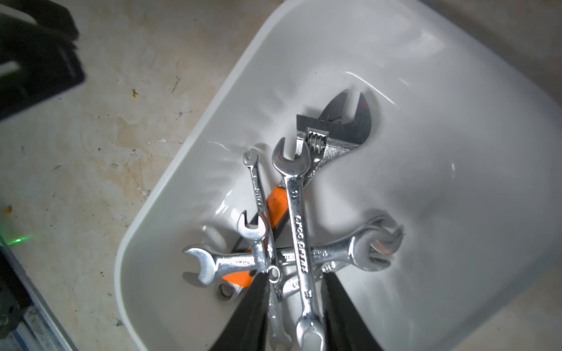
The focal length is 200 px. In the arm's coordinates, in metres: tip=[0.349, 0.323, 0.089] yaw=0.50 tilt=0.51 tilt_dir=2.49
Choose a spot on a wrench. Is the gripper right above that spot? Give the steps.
Wrench: at (293, 168)
Spot straight below the gripper: (299, 248)
Error right in the image ≈ -0.005 m
Error up in the image ≈ 0.054 m
Image right, in the arm's axes = (cos(yaw), sin(yaw)) = (cos(0.50), sin(0.50)) = (0.878, 0.479)
Image up, in the arm's axes = (-sin(yaw), cos(yaw)) = (-0.479, 0.878)
Move = error right × image right + error up × image up = -0.005 × (0.878, 0.479) + 0.054 × (-0.479, 0.878) = (-0.030, 0.045) m
Target = tip + move = (0.349, 0.323) + (-0.030, 0.045) = (0.319, 0.368) m
Length of the move = √((-0.030)² + 0.045²) = 0.054 m
Lined up (within 0.02 m)? 0.054 ≥ 0.02, so no
